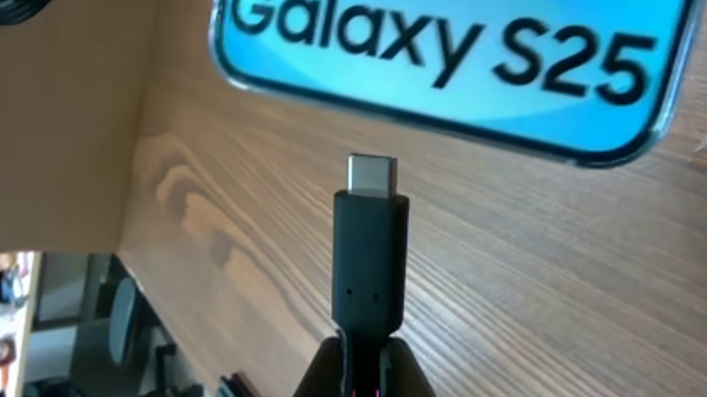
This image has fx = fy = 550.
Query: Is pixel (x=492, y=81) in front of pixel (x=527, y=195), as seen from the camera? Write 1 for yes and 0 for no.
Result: 1
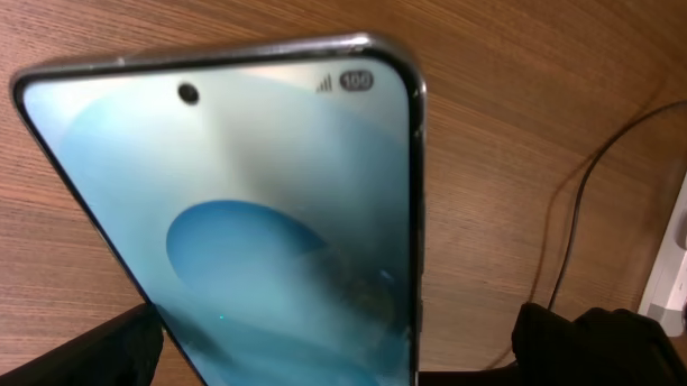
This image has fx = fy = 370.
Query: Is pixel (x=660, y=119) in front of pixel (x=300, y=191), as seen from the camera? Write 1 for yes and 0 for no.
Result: 0
